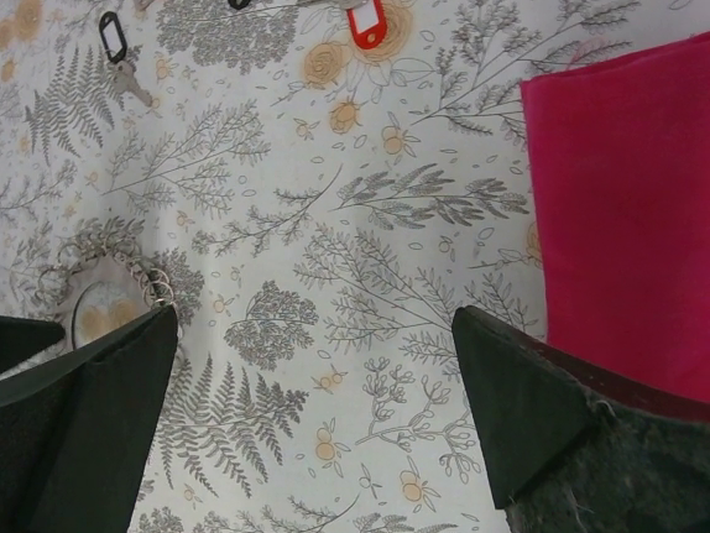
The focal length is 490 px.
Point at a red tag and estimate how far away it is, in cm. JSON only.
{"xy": [367, 17], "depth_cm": 29.4}
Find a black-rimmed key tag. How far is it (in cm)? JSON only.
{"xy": [111, 34], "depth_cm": 40.1}
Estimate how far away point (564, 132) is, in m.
0.227
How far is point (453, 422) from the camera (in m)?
0.269
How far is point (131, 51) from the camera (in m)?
0.391
